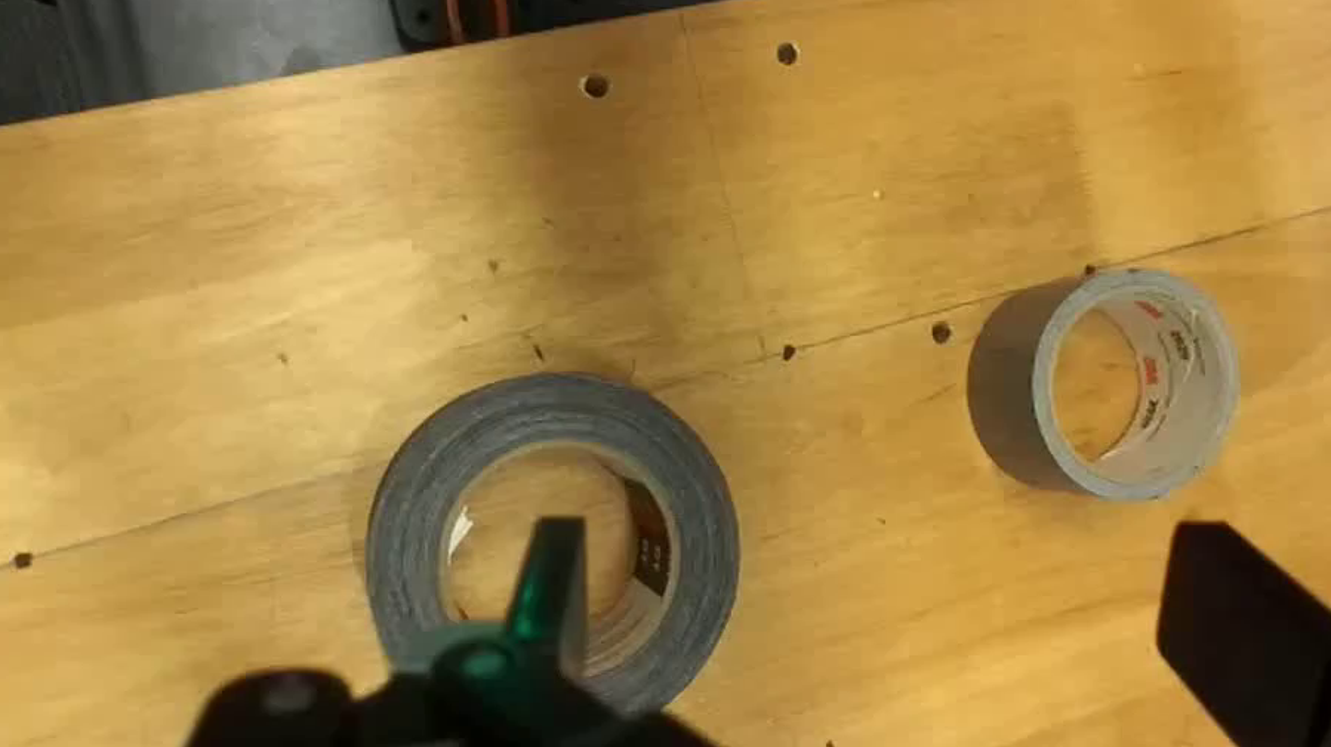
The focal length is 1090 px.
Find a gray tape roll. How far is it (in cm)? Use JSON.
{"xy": [1162, 312], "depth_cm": 45.0}
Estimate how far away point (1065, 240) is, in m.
0.48
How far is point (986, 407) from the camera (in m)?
0.45
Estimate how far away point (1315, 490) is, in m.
0.51
